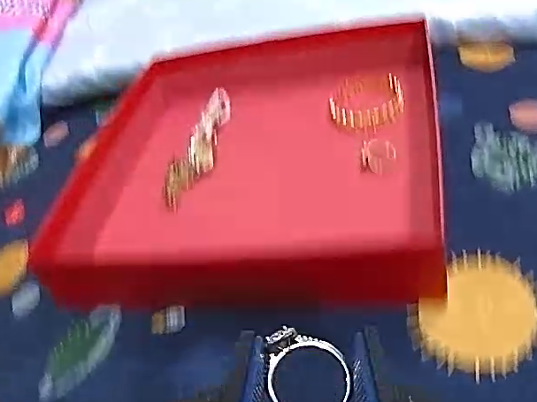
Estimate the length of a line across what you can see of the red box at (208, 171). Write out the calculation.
Real size ≈ 25.3 cm
Edges: (70, 178), (438, 160)
Apparent size = √((438 − 70)² + (178 − 160)²) = 368 px
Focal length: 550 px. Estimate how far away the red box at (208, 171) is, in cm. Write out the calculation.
Distance = focal length × real size ÷ apparent size = 550 × 25.3 ÷ 368 = 37.8 cm
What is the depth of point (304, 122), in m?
0.419
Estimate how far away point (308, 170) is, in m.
0.377
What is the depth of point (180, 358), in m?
0.286
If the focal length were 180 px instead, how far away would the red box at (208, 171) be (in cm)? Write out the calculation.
Distance = focal length × real size ÷ apparent size = 180 × 25.3 ÷ 368 = 12.4 cm
